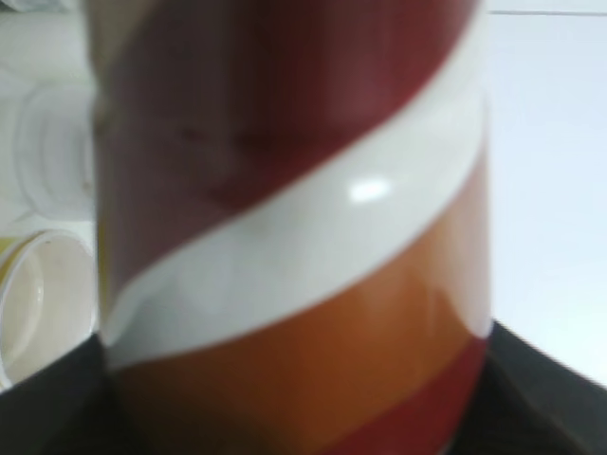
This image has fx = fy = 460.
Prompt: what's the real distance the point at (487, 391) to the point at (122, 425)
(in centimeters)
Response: The segment joining the point at (487, 391) and the point at (122, 425) has a length of 5.5 centimeters.

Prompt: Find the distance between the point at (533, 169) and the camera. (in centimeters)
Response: Along the camera's viewing axis, the point at (533, 169) is 45.8 centimeters out.

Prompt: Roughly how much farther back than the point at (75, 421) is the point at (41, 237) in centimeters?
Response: The depth gap between the point at (75, 421) and the farther point at (41, 237) is 12.7 centimeters.

